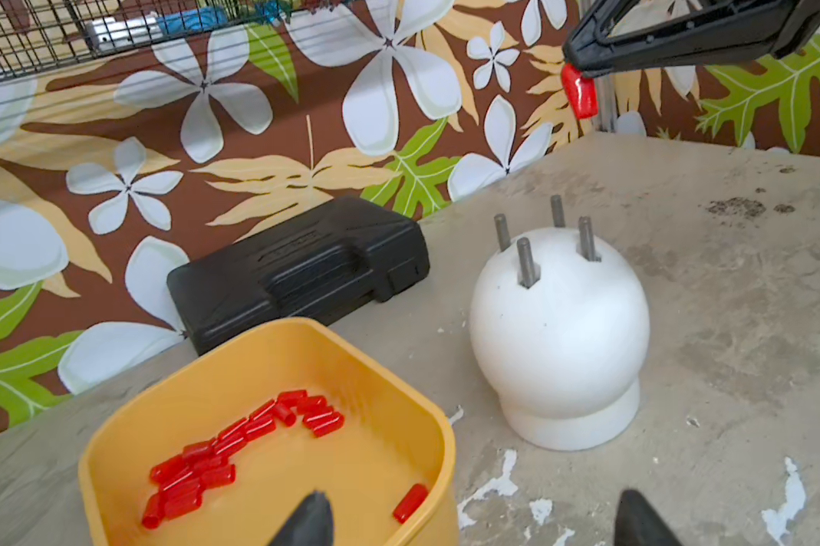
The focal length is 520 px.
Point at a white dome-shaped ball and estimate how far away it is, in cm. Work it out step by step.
Position in the image: (561, 338)
Endpoints: (540, 446), (574, 231)
Span in the image = sqrt((574 - 540)^2 + (446 - 231)^2) = 218 px
Real span: about 13.1 cm
Distance from the camera = focal length * real span / span in the image = 520 * 13.1 / 218 = 31.2 cm
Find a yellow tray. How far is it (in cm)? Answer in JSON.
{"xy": [392, 450], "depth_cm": 34.8}
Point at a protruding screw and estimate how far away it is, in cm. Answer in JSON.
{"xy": [530, 274], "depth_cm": 30.1}
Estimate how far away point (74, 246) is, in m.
0.522
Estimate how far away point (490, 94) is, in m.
0.797
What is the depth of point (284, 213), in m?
0.642
